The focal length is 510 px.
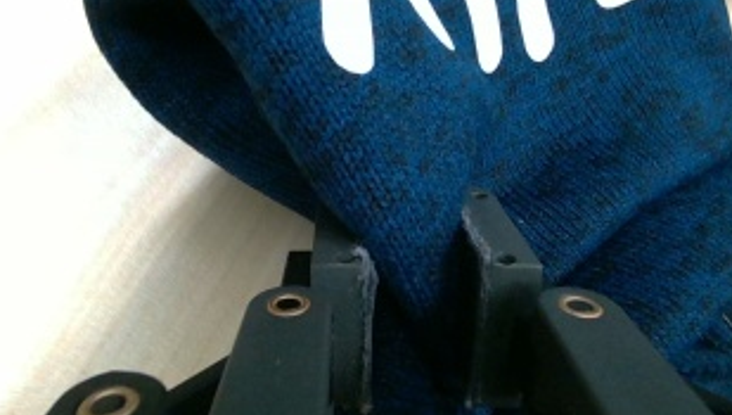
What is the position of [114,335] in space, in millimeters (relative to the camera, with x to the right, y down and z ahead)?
(-59, 30, 120)

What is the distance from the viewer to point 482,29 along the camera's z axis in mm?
121

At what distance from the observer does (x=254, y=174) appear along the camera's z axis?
3.78 inches

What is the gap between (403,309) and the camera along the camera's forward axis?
0.297 ft

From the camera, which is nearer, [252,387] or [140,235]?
[252,387]

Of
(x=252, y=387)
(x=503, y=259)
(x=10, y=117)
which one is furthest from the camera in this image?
(x=10, y=117)

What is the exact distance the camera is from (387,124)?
8.7cm

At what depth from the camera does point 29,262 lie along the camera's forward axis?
0.391ft

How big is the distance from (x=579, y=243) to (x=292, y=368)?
0.290ft

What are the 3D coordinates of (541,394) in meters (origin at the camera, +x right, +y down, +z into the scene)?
(0.024, 0.026, 0.073)

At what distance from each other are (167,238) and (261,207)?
0.086 feet

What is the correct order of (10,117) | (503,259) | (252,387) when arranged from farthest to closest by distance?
(10,117)
(503,259)
(252,387)

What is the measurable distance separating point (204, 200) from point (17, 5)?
3.00 inches

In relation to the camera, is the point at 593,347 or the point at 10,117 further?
the point at 10,117

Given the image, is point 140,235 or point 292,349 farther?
point 140,235

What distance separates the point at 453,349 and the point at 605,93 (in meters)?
0.094

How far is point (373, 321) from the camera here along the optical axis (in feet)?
0.303

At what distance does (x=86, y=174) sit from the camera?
0.426ft

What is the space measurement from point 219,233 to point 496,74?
3.23 inches

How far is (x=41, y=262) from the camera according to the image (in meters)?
0.120

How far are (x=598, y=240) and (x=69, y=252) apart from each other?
0.130 metres

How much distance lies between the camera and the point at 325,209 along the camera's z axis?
0.311 ft

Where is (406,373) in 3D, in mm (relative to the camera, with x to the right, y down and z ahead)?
(7, 29, 91)
